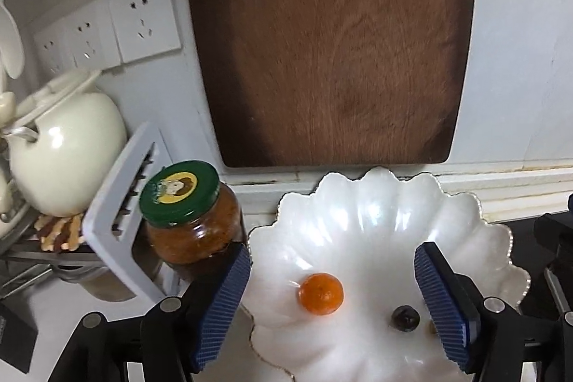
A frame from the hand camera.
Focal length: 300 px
Looking at the dark round fruit and the white rack, the one further back is the dark round fruit.
Between the white scalloped bowl and the brown cutting board, the one closer to the camera is the brown cutting board.
When the green-lidded jar and the orange mandarin are compared by camera distance, the farther is the orange mandarin.
A grasp on the orange mandarin requires a jaw opening of about 0.047 m.
The orange mandarin at pixel (321, 293) lies at a distance from the white scalloped bowl at pixel (384, 209) of about 0.145 m.
